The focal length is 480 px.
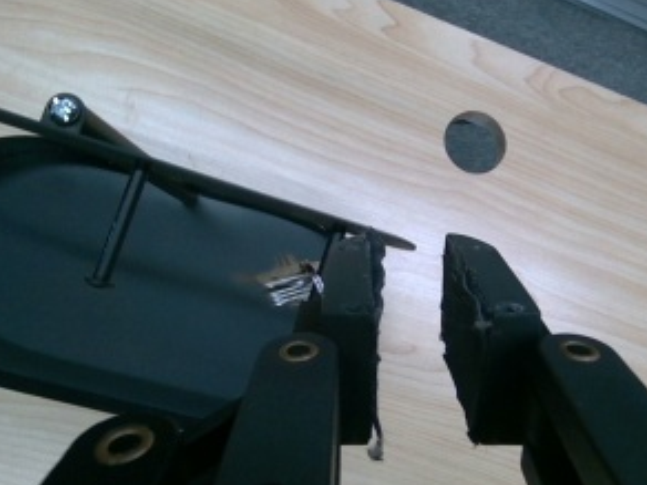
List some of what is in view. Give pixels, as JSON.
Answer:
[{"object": "small silvery trinket", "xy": [291, 284]}]

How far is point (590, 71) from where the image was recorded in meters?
1.075

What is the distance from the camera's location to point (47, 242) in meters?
0.334

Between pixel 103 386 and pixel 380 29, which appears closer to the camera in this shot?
pixel 103 386

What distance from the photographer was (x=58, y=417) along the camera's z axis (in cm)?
32.5

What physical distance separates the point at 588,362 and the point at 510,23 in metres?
1.215

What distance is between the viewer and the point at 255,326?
13.16 inches

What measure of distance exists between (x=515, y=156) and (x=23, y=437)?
390 millimetres

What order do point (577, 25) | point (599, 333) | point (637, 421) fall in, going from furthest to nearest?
point (577, 25), point (599, 333), point (637, 421)

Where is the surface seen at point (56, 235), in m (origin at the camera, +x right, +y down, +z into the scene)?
(-0.175, -0.004, 0.335)

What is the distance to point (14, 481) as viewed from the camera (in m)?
0.319

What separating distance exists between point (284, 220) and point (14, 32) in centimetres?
22.7

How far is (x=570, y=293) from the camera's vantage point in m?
0.350

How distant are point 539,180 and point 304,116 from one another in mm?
186

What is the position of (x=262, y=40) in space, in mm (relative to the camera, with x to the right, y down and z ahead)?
(-44, -149, 363)

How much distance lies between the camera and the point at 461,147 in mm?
363

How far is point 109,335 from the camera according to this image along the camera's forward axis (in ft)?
1.081
